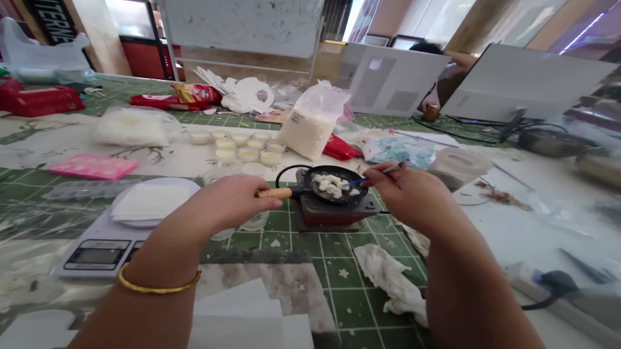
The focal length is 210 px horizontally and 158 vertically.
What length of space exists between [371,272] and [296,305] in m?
0.122

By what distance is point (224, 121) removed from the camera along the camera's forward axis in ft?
2.249

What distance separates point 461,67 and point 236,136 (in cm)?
172.7

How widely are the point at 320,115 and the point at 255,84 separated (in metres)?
0.553

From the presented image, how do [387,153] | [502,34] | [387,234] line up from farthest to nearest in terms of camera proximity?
1. [502,34]
2. [387,153]
3. [387,234]

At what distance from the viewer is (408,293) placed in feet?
1.075

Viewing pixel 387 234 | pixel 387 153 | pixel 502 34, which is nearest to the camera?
pixel 387 234

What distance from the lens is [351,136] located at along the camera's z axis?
0.727 metres

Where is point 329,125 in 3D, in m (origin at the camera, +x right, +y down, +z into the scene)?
(0.048, -0.166, 0.527)

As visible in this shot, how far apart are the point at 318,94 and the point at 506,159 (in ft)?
2.552

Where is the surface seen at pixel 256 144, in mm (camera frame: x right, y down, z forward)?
(-143, -109, 546)

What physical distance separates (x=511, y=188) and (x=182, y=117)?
999 mm

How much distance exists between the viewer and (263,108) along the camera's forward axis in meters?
0.793

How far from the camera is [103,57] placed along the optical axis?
1.809 metres

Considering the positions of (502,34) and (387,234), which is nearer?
(387,234)

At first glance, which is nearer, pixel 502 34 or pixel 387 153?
pixel 387 153

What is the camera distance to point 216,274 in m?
0.300

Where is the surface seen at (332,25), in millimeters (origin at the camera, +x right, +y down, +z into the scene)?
(222, -1935, 1893)

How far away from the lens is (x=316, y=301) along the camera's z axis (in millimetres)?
303

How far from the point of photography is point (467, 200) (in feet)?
1.779

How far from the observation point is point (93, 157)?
0.418m

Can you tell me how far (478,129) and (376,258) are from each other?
1088 millimetres
